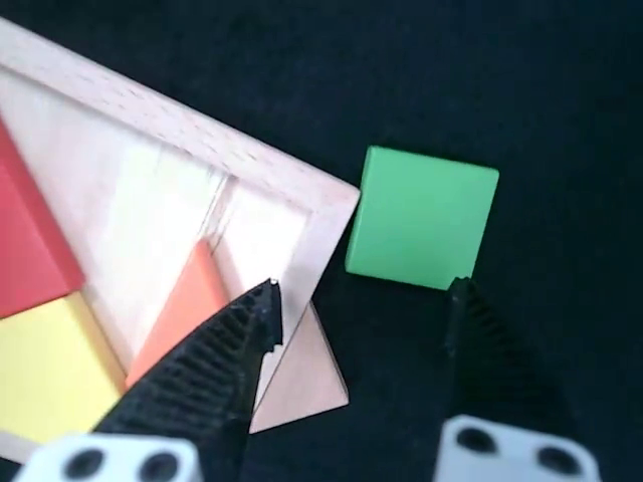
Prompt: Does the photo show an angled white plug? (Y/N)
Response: N

Prompt: From the surface at (29, 48), how far is the pale wood-coloured triangle near (304, 378)?
Response: 12.0 cm

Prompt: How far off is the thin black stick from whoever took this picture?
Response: Not in view

